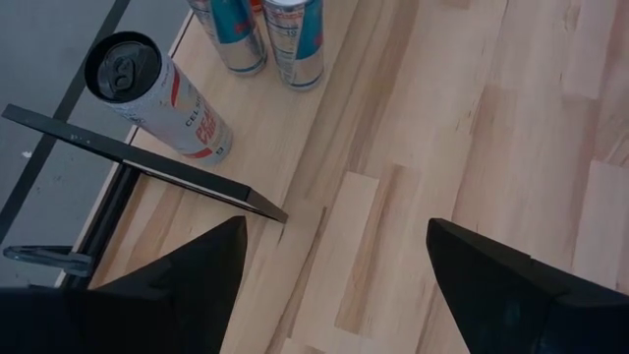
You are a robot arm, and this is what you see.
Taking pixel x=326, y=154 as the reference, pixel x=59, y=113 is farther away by 98.3 centimetres.
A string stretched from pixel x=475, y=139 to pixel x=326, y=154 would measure 18.5 centimetres.
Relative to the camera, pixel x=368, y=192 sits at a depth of 38.6 centimetres.
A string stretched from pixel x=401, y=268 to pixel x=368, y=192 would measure 9.6 centimetres.
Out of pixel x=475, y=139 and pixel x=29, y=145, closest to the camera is pixel x=475, y=139.
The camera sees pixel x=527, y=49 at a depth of 41.6 centimetres.
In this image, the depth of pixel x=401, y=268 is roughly 36.4 centimetres.
